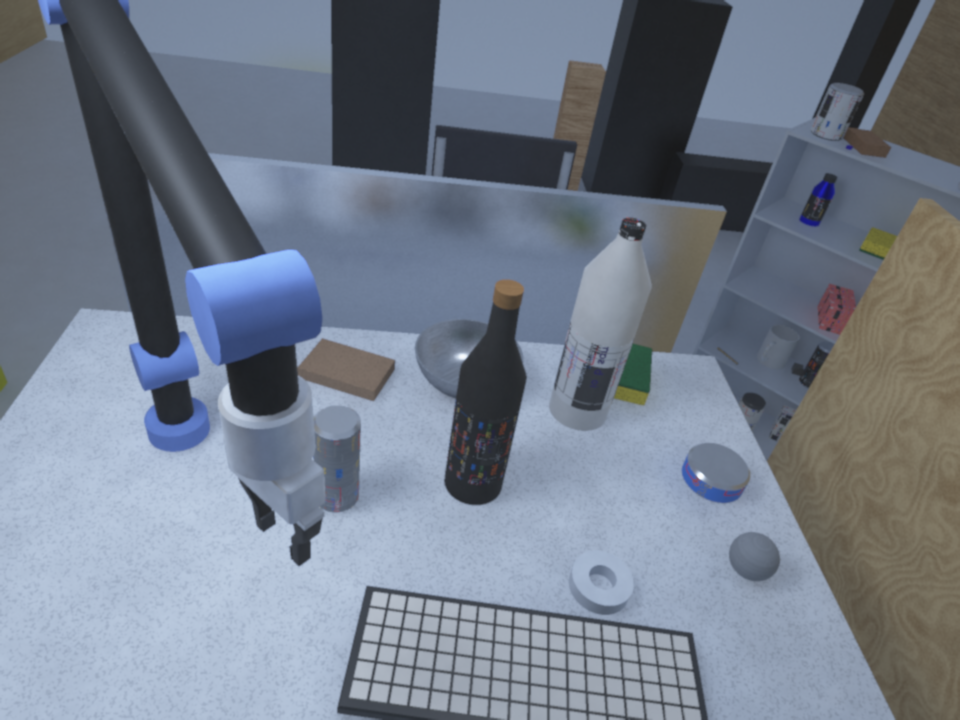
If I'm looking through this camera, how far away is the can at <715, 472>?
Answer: 89.5 cm
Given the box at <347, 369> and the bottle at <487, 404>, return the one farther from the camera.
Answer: The box
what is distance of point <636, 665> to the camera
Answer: 69.1 cm
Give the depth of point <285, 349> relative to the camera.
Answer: 41.2 cm
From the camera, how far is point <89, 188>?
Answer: 310.6 cm
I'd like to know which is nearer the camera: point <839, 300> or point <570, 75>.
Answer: Point <839, 300>
